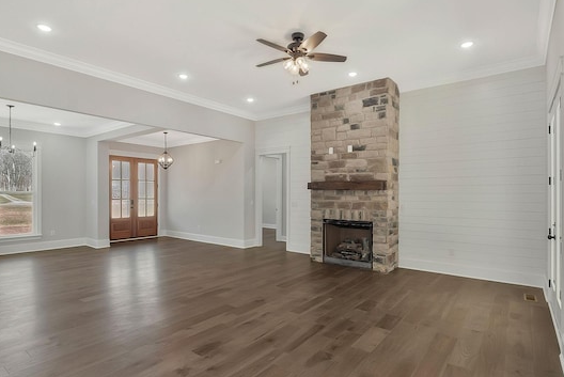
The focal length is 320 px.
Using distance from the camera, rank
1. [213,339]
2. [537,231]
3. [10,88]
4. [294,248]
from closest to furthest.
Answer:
[213,339] < [10,88] < [537,231] < [294,248]

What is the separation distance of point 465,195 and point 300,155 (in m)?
3.20

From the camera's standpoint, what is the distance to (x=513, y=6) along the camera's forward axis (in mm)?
3342

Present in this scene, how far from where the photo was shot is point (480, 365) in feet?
8.74

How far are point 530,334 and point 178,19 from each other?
475 centimetres

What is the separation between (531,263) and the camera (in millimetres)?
4787

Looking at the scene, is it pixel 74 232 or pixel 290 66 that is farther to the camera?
pixel 74 232

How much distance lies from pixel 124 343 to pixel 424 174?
5.00 metres

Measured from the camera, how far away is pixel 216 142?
335 inches

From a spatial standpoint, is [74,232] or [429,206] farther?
[74,232]

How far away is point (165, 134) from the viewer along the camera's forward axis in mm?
8658

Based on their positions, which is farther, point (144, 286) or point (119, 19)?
point (144, 286)

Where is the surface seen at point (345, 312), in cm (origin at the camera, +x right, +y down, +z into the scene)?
(71, 139, 370)

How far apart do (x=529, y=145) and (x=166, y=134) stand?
25.6 feet

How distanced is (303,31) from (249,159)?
14.3 feet

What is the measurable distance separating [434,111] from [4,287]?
7150mm

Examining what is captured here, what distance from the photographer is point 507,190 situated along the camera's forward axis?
4.90 metres

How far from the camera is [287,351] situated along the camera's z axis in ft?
9.16

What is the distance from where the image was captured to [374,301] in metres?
4.08

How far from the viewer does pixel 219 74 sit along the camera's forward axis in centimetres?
498

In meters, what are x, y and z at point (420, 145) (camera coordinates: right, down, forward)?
(2.36, -0.74, 5.63)

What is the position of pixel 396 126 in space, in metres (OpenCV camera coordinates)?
(2.01, -1.10, 5.76)

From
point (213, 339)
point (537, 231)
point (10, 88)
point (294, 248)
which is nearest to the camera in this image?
point (213, 339)
